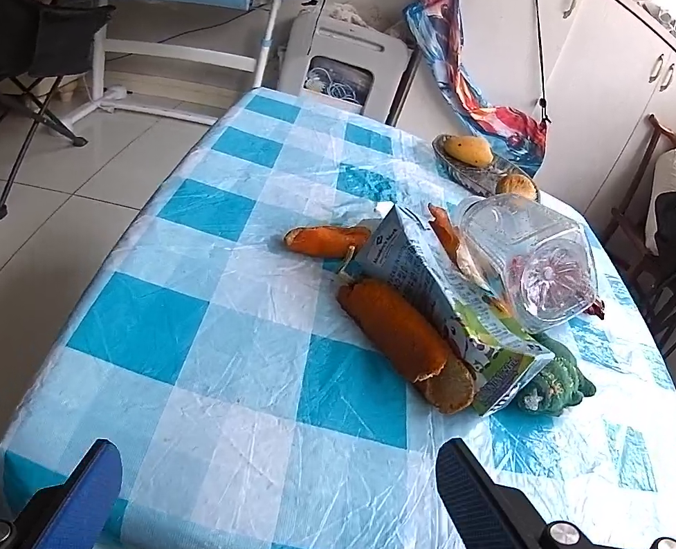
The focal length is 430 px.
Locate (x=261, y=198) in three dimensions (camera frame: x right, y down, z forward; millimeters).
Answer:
(-54, -55, 303)

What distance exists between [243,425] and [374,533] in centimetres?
7.1

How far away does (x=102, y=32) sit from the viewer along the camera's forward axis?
43.95 inches

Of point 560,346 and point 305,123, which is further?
point 305,123

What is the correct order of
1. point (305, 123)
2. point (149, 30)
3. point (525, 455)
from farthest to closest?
point (149, 30) > point (305, 123) > point (525, 455)

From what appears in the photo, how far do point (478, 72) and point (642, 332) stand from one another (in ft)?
3.380

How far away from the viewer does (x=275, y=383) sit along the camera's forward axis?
187 mm

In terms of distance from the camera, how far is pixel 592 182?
1321mm

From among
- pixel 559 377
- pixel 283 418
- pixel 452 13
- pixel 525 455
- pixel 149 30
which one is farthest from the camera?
pixel 149 30

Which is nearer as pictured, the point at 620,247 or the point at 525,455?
the point at 525,455

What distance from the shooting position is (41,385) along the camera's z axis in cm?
14.2

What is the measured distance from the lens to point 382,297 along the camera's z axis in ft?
0.757

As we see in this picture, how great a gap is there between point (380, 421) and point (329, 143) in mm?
303

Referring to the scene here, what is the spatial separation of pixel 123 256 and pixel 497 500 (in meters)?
0.214

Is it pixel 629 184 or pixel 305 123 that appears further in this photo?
pixel 629 184

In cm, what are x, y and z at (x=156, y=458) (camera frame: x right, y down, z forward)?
(-6.8, 6.9, 14.1)

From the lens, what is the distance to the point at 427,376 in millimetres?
197

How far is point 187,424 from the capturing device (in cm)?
15.6

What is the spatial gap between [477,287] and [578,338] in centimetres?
14.1

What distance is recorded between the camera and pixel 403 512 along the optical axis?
0.518 feet

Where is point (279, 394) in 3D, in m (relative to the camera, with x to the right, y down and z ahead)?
(-0.025, 0.053, 0.184)

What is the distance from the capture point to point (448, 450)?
0.338 ft

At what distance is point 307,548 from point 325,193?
0.263 meters
